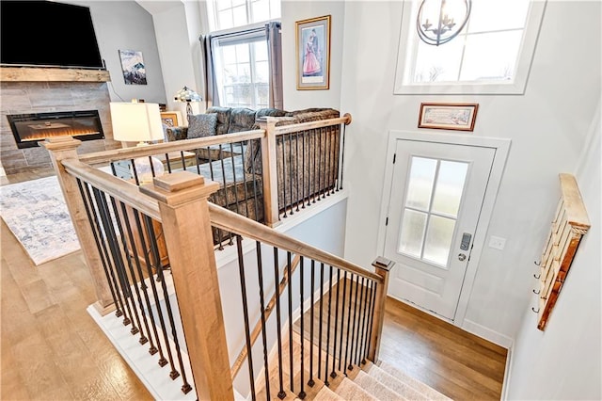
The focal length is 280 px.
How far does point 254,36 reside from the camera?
4559 millimetres

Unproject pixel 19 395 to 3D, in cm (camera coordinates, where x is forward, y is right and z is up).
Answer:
(123, -124, -86)

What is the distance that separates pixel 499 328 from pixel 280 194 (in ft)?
8.54

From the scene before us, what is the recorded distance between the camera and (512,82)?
7.29 ft

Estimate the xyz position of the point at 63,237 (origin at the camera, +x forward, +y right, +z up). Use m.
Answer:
(2.58, -2.20, -0.34)

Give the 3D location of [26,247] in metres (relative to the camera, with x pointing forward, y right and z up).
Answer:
(2.42, -2.38, -0.40)

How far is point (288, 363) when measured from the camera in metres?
2.86

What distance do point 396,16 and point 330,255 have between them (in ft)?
8.06

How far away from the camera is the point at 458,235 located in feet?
9.24

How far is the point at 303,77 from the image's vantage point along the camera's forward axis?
12.6 feet

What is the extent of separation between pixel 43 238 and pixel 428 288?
392 centimetres

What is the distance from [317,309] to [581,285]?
274 cm

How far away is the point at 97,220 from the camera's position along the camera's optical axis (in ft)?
4.33

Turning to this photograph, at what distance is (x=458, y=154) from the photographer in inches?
103

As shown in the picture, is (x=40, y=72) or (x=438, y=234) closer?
(x=438, y=234)

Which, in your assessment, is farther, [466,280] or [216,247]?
[466,280]

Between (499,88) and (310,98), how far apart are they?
7.36 ft

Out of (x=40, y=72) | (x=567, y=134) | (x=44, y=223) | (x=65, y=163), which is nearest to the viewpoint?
(x=65, y=163)

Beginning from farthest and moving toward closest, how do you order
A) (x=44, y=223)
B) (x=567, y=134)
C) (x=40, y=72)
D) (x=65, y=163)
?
(x=40, y=72), (x=44, y=223), (x=567, y=134), (x=65, y=163)

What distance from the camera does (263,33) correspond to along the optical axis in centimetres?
439

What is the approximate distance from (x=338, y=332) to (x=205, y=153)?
124 inches

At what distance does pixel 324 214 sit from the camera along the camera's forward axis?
328cm

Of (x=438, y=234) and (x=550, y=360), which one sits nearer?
(x=550, y=360)
